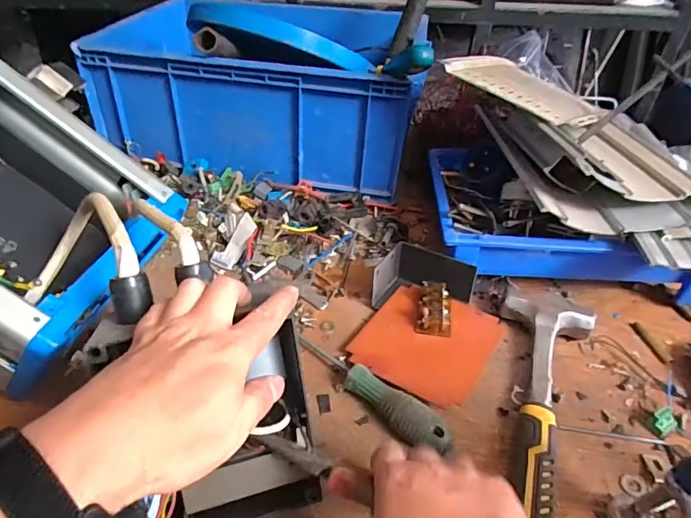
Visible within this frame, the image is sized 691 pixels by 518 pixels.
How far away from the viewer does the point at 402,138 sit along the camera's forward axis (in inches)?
25.13

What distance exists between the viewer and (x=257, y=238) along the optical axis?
0.604 m

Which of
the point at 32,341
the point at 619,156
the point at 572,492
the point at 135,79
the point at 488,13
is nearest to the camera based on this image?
the point at 32,341

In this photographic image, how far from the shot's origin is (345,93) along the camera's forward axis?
2.004ft

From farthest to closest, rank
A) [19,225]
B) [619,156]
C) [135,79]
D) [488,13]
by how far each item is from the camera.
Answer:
[488,13] → [135,79] → [619,156] → [19,225]

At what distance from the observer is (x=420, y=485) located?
264 millimetres

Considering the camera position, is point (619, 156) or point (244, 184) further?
point (244, 184)

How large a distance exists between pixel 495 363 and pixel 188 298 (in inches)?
13.16

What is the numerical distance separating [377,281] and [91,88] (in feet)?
1.639

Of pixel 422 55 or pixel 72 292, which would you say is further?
pixel 422 55

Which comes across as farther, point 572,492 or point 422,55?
point 422,55

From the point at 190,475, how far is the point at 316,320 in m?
0.313

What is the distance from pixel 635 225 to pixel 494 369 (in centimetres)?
20.1

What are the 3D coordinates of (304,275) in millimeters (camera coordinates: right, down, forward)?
(-50, 20, 580)

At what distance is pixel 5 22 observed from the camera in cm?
132.9

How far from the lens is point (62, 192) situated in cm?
51.3

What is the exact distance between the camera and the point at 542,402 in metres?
0.456

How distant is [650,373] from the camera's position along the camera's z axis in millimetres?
499

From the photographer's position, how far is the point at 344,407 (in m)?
0.457

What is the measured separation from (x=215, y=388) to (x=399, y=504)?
116mm

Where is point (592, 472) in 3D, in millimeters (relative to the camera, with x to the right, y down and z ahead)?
(208, 181, 420)

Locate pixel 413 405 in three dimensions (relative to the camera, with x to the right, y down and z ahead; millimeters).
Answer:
(59, 129, 427)

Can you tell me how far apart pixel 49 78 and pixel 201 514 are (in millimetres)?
450
